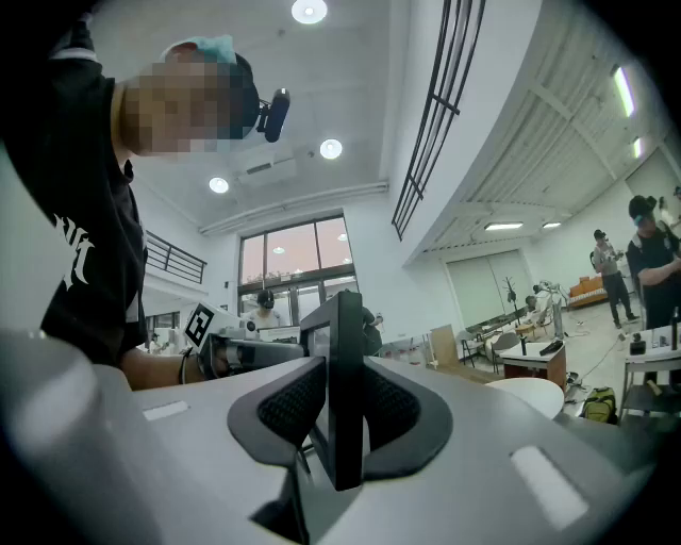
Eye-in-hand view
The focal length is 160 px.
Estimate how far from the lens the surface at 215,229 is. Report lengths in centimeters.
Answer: That's 434.9 cm.
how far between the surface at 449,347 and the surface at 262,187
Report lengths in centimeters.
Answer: Roughly 654.8 cm in a straight line.
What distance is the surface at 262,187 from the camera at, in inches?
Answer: The depth is 162.1 in.
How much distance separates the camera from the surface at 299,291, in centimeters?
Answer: Estimated at 422.8 cm.
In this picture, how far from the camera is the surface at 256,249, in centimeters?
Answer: The camera is 473.7 cm from the surface at 256,249.
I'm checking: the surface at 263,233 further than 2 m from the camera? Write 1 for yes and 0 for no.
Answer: 1
